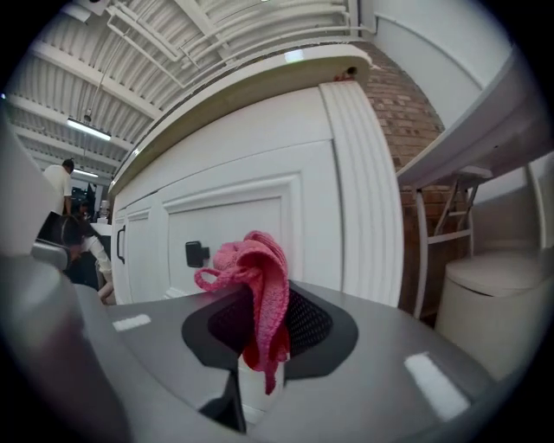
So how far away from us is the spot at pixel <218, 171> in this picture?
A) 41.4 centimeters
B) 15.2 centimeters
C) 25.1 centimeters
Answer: B
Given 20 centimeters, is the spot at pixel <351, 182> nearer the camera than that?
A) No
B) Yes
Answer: B
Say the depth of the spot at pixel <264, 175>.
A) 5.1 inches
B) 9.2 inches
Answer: A
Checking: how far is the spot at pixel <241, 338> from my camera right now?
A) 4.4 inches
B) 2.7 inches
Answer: B
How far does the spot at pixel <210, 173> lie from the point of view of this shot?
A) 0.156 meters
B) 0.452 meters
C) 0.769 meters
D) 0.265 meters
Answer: A
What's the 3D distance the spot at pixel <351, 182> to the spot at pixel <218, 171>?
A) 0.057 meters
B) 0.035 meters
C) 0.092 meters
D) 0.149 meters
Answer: D
